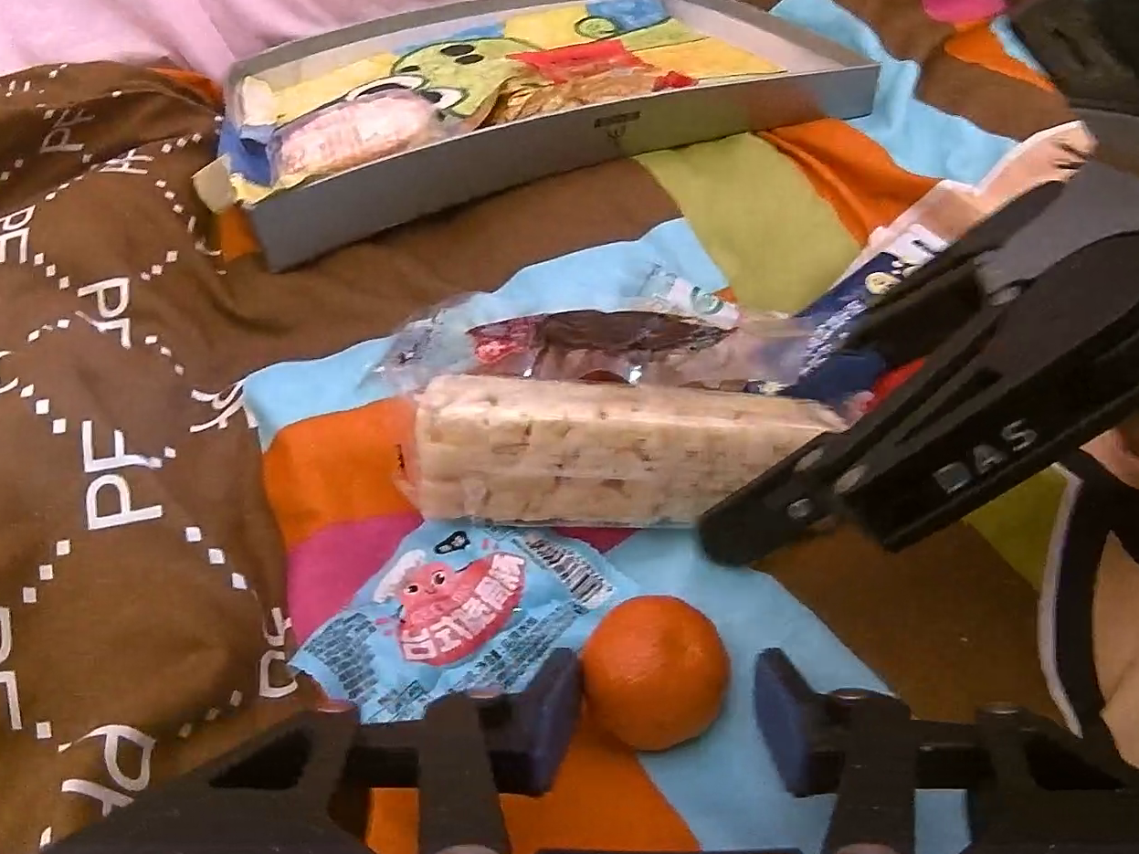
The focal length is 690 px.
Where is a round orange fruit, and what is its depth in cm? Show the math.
Position in the image: (652, 665)
Endpoints: (611, 733), (700, 612)
Size in the image = √((700 − 611)² + (733 − 612)²) = 150 px
Physical size ≈ 3.5 cm
Distance from the camera = focal length × physical size / size in the image = 690 × 3.5 / 150 = 16.1 cm
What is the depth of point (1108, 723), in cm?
15.0
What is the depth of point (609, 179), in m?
0.288
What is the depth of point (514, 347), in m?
0.216
